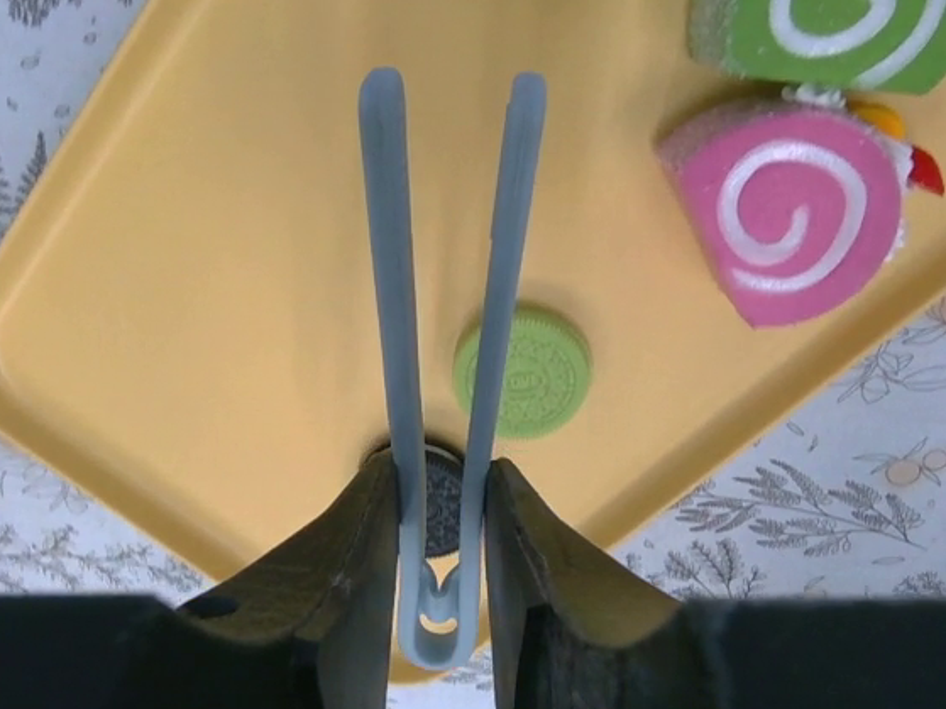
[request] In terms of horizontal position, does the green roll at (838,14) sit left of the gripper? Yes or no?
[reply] No.
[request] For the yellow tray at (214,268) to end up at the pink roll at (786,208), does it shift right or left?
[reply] Right.
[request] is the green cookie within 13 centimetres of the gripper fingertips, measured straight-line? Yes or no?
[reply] Yes.
